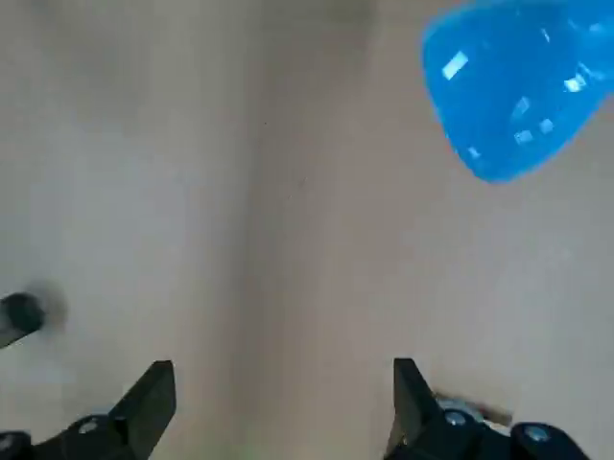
Query: Gripper-to-blue lamp @ x=513, y=92 alignment offset, please.
Result: Right by 4.6 inches, up by 4.8 inches
Query: 1 inch forward along the gripper axis — would that still leave it short of the blue lamp @ x=513, y=92? (Y/N)
Result: Y
